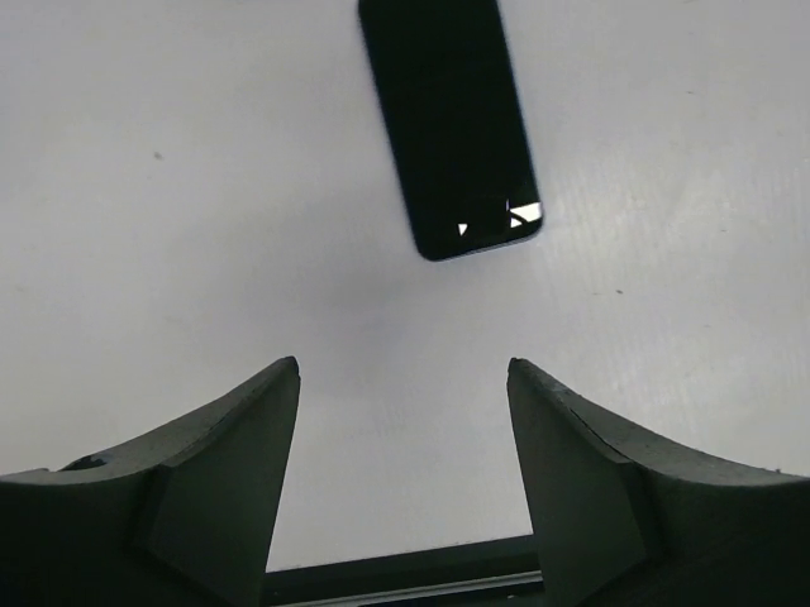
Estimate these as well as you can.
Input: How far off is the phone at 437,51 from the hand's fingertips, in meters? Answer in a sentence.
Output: Right now, the phone at 437,51 is 0.185 meters from the gripper tips.
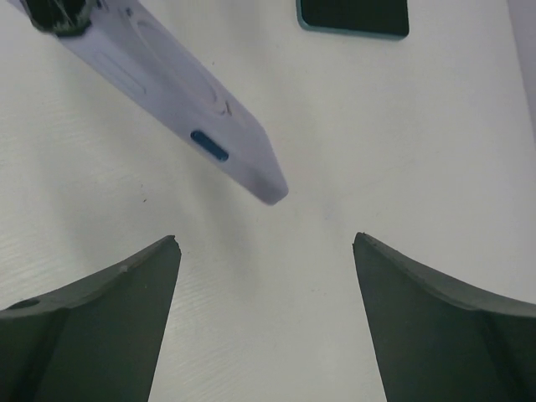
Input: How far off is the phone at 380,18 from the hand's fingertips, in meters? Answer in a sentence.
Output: Right now, the phone at 380,18 is 0.348 meters from the gripper tips.
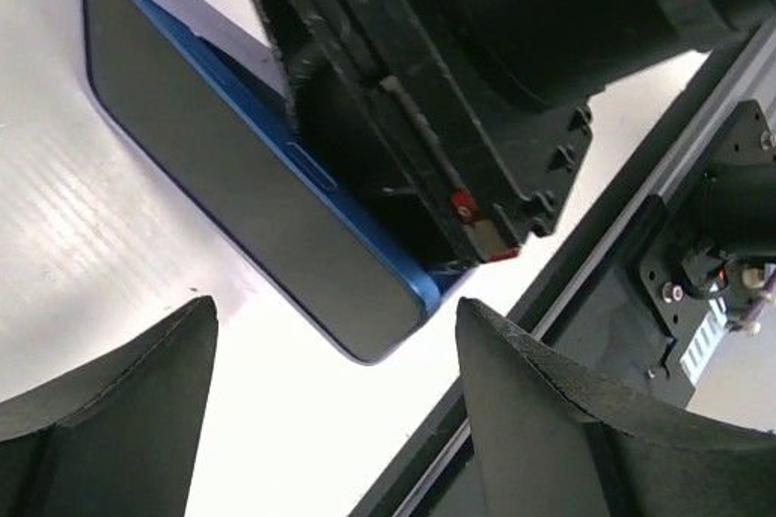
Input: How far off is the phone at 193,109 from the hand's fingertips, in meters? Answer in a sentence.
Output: Right now, the phone at 193,109 is 0.073 meters from the gripper tips.
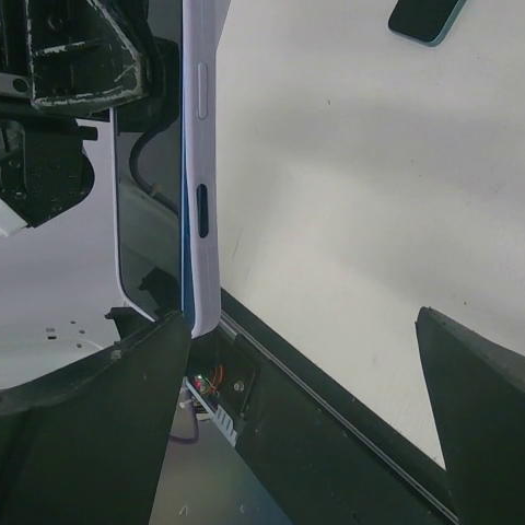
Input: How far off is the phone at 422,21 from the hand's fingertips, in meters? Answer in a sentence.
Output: Right now, the phone at 422,21 is 0.364 meters from the gripper tips.
